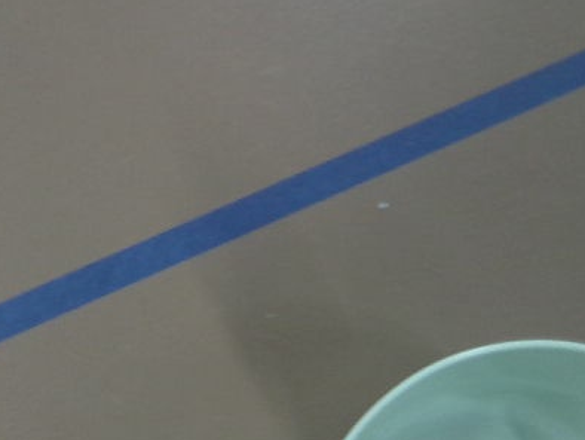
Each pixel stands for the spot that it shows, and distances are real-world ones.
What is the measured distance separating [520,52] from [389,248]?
0.072m

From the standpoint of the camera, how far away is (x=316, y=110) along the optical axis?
0.664ft

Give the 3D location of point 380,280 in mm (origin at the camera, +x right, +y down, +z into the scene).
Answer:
(25, 17, 195)

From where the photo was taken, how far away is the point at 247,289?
0.634 feet

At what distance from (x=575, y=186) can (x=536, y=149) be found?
0.050 ft

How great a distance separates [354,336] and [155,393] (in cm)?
5.7

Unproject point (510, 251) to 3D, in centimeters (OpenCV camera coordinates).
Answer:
(6.1, 0.9, 20.0)

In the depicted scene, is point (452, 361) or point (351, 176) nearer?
point (452, 361)

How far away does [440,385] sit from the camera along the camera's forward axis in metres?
0.183

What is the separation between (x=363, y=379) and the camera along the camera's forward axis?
19.2 centimetres

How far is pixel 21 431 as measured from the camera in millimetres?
179

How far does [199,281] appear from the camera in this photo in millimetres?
192

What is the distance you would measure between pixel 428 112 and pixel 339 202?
3.8 centimetres

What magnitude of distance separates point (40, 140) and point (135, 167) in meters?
0.029

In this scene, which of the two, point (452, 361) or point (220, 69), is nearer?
point (452, 361)

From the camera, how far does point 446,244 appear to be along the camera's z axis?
19.8 centimetres

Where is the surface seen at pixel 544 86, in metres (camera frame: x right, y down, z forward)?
(0.074, -0.039, 0.211)

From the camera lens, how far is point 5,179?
191 mm

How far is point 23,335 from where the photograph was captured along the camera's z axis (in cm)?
18.4

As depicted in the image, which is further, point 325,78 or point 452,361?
point 325,78

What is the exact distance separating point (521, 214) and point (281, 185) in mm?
69
